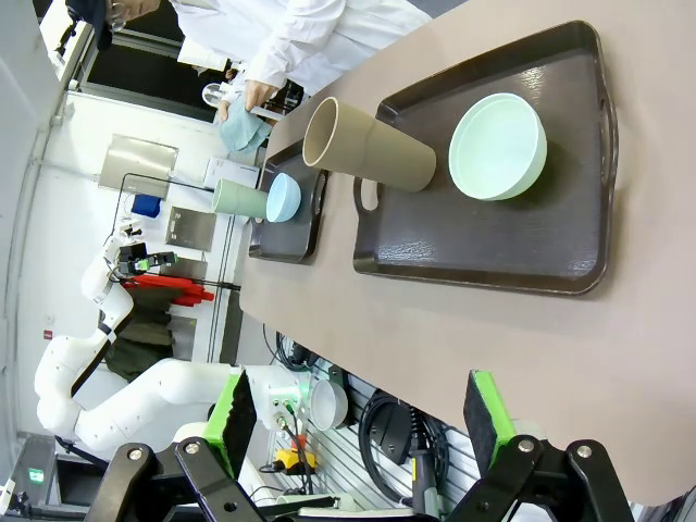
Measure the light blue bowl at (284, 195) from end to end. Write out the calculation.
True size: about 10.2 cm
Edge pixels: (279, 222), (289, 176)
Size in the image = sqrt((289 - 279)^2 + (222 - 176)^2) = 47 px
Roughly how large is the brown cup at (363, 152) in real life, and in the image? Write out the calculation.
True size: about 17.4 cm
Edge pixels: (308, 125), (427, 184)
Size in the image = sqrt((427 - 308)^2 + (184 - 125)^2) = 133 px
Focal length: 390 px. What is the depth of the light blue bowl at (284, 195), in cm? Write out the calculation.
Depth = focal length * true size / size in the image = 390 * 10.2 / 47 = 84.6 cm
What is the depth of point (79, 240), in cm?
354.3
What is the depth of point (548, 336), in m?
0.34
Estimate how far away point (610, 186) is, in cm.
27.5
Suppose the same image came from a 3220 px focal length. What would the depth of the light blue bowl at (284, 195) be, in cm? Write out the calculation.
Depth = focal length * true size / size in the image = 3220 * 10.2 / 47 = 698.8 cm
